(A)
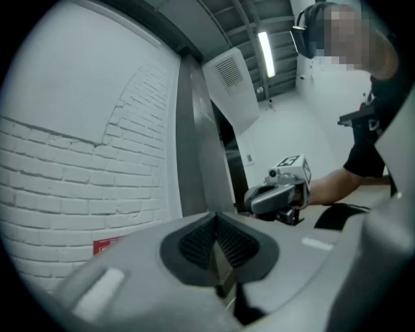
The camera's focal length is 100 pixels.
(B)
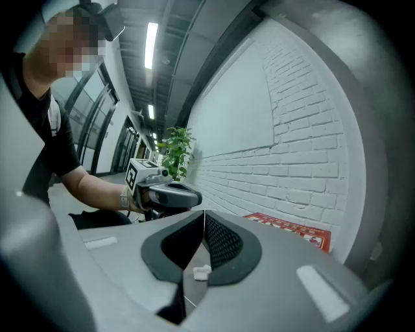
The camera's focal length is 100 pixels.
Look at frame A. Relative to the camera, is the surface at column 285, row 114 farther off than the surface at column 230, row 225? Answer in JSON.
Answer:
{"estimate": true}
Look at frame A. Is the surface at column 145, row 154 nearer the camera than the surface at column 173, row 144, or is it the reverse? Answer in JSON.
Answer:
{"estimate": "surface at column 145, row 154"}
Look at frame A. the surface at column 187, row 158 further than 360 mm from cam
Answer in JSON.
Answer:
{"estimate": true}
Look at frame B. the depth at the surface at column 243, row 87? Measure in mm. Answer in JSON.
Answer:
{"estimate_mm": 845}
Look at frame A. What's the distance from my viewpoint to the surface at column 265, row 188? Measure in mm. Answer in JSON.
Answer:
{"estimate_mm": 198}
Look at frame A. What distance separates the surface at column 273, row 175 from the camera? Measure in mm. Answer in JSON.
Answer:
{"estimate_mm": 205}
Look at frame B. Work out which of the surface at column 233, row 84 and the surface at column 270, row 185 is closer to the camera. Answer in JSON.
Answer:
{"estimate": "surface at column 270, row 185"}
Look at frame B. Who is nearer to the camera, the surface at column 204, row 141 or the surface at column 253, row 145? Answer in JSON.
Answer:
{"estimate": "surface at column 253, row 145"}
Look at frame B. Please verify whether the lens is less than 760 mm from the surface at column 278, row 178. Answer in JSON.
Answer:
{"estimate": true}
